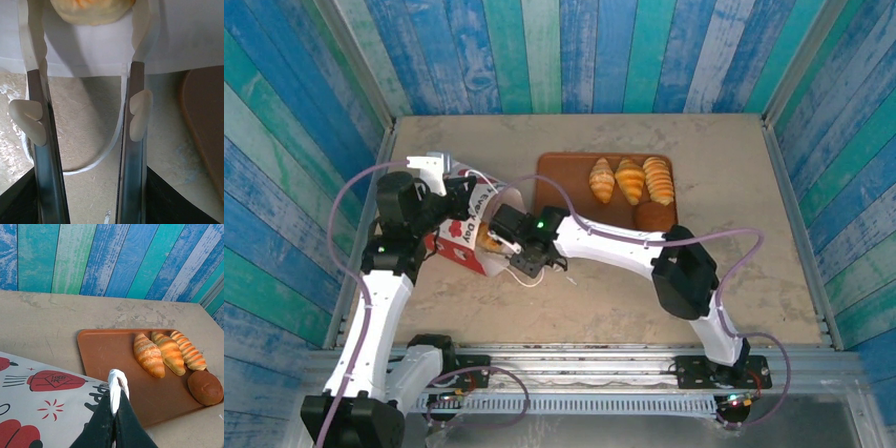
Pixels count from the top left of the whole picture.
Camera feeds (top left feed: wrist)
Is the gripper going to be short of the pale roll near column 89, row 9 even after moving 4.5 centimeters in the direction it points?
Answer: yep
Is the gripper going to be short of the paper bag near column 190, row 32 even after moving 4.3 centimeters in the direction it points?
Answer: yep
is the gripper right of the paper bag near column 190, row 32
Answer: nope
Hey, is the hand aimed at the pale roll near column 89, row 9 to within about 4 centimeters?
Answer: nope
